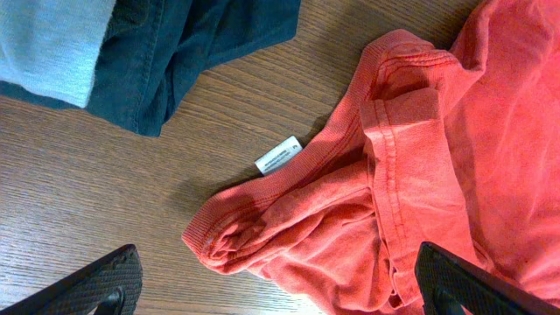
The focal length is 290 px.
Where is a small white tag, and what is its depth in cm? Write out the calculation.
Pixel: (281, 154)
Edges: (260, 169), (298, 142)
Size in pixels = sqrt((298 - 260)^2 + (169 - 142)^2) = 47 px
True size ≈ 3.2 cm
Distance = focal length * true size / size in pixels = 290 * 3.2 / 47 = 19.7 cm
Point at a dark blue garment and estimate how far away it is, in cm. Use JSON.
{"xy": [171, 38], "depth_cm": 13.8}
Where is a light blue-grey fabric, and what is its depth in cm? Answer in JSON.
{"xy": [51, 29], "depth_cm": 9.8}
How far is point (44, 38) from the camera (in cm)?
9.8
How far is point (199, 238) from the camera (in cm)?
19.0
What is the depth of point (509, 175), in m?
0.23
